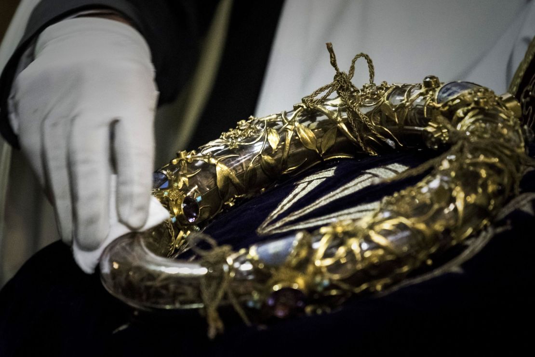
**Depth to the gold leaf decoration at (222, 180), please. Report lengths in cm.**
Looks like 48.1 cm.

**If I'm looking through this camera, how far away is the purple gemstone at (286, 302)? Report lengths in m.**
About 0.348 m from the camera.

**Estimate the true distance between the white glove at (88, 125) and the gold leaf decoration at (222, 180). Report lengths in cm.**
Straight line: 9.7 cm.

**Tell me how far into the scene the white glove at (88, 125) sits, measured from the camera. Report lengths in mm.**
About 452 mm.

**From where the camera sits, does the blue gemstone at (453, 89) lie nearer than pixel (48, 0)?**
Yes

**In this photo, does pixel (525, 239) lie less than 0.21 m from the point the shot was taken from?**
No

